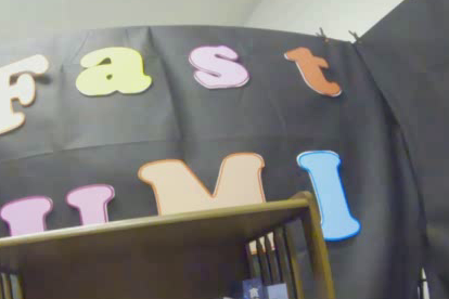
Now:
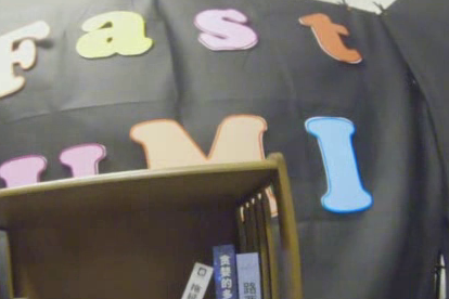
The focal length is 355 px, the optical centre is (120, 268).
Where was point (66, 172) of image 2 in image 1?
[75, 214]
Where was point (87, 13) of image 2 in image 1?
[84, 48]
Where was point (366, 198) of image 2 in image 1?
[355, 224]
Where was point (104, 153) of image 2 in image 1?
[112, 194]
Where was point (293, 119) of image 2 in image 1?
[286, 155]
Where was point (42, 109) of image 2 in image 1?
[45, 148]
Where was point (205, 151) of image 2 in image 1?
[210, 189]
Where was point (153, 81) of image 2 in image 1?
[155, 120]
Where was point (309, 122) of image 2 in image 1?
[301, 157]
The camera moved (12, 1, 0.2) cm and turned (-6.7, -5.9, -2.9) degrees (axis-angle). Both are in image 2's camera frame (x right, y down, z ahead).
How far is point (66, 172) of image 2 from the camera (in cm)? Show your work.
Same point in image 1: (75, 214)
Lens distortion: too large to triangulate
Depth ≈ 85.6 cm
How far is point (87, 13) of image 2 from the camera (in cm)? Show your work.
Same point in image 1: (84, 48)
Lens distortion: too large to triangulate
Depth ≈ 84.4 cm
